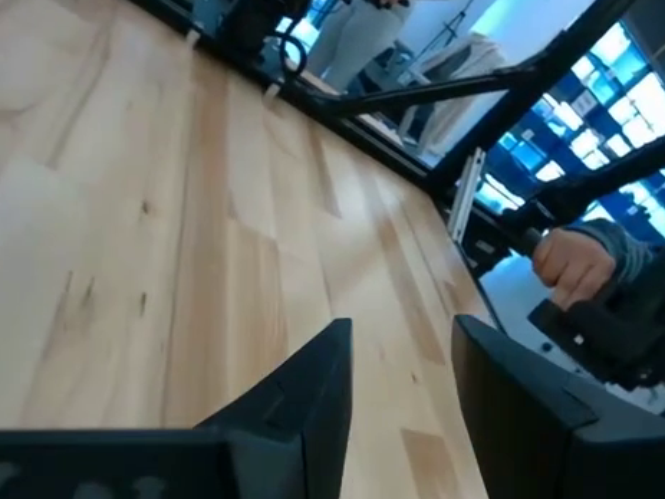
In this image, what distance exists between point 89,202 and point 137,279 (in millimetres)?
59

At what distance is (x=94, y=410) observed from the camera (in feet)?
0.652

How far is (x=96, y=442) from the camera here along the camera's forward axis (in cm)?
3.6

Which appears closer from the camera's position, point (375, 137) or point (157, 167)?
point (157, 167)

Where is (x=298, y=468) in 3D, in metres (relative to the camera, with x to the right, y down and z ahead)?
(-0.004, 0.025, 0.054)

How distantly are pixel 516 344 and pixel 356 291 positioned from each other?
32.3cm

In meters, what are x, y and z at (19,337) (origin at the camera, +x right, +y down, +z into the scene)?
(-0.131, 0.037, 0.201)

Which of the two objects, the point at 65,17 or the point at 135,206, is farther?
the point at 65,17

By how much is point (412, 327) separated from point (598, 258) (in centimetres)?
16.8

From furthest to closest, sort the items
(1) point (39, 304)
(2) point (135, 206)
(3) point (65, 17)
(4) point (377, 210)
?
(4) point (377, 210) > (3) point (65, 17) > (2) point (135, 206) > (1) point (39, 304)

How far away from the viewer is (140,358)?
0.229m

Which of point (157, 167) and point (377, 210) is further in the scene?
point (377, 210)

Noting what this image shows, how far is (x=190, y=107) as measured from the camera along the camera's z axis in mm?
443

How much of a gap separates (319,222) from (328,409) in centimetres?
38.5

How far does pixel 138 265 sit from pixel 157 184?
0.082m

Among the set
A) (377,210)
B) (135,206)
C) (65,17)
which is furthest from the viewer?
(377,210)

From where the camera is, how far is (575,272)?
35.6 cm

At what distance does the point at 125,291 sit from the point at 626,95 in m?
4.310

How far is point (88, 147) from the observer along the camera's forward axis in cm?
31.2

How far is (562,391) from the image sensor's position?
0.065 meters

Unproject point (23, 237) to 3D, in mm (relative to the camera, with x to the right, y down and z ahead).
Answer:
(-151, -6, 235)

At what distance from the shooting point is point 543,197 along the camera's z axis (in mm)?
860

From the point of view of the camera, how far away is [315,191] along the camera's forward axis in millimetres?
491
